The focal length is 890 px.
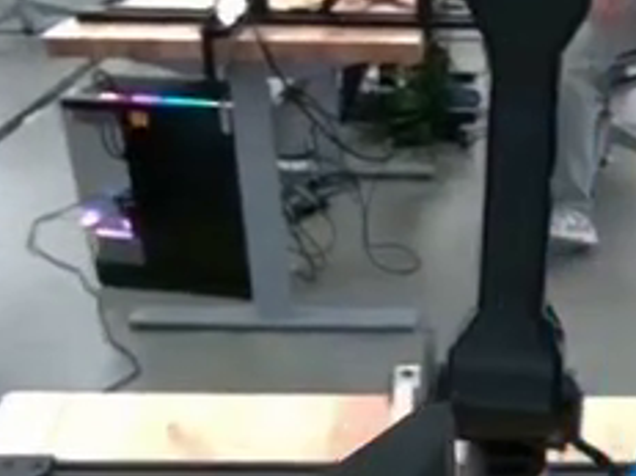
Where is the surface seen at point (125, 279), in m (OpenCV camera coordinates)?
(-0.503, 0.116, 2.596)

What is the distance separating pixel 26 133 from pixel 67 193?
67.4 cm

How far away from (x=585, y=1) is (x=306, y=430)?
404mm

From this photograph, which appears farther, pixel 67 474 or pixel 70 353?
pixel 70 353

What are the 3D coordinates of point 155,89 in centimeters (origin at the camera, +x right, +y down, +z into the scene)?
(-38.1, -36.4, 236.6)

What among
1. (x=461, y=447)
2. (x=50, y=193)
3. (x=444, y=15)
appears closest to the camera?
(x=461, y=447)

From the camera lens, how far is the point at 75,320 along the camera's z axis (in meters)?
2.466

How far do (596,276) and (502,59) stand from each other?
2.113m

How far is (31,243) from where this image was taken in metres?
2.912

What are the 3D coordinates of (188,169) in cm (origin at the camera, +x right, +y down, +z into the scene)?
(-30.5, -16.9, 236.6)

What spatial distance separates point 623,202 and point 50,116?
7.674 ft

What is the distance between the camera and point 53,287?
264.6 centimetres

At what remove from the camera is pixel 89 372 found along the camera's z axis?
2.246 meters

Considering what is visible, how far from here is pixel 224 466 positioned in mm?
667

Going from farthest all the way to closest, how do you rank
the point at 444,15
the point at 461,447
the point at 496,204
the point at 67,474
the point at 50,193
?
the point at 50,193 → the point at 444,15 → the point at 67,474 → the point at 461,447 → the point at 496,204

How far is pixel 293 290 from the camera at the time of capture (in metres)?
2.517

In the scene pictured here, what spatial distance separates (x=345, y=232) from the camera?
9.233 ft

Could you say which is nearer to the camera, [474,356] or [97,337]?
[474,356]

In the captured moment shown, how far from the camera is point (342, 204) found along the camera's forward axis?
3007mm

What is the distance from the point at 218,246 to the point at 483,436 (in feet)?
6.310

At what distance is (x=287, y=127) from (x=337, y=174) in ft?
2.791

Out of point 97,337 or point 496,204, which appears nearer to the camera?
point 496,204

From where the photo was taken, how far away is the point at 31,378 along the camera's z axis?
2.243 metres
